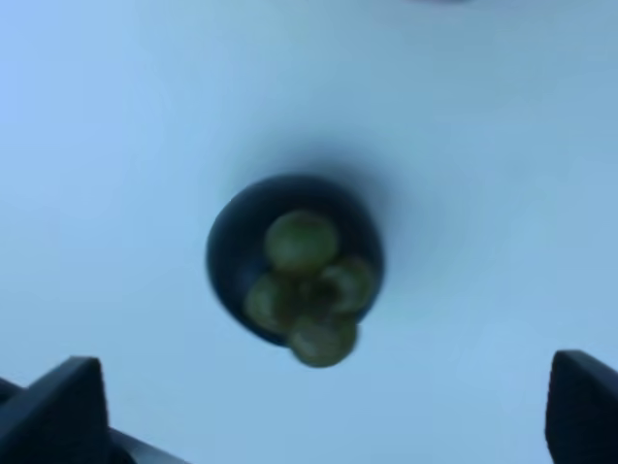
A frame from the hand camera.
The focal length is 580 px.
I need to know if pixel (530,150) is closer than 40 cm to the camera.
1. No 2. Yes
2
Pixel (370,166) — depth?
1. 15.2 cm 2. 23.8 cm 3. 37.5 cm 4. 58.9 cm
2
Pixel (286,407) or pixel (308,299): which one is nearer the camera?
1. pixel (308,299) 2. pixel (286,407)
1
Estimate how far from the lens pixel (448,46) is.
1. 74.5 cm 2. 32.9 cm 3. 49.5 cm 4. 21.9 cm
4
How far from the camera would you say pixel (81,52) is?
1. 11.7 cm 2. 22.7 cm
2
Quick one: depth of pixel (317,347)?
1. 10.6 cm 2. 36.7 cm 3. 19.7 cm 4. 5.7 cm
3
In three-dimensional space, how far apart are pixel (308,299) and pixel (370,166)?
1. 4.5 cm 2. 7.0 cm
2
